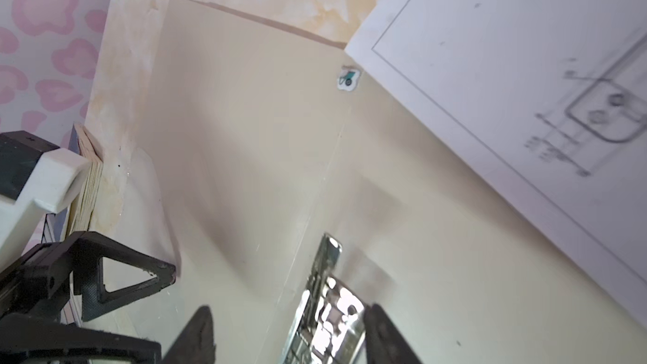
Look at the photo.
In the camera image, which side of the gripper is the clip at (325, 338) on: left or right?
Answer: Right.
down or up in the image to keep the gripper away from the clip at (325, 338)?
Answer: Up.
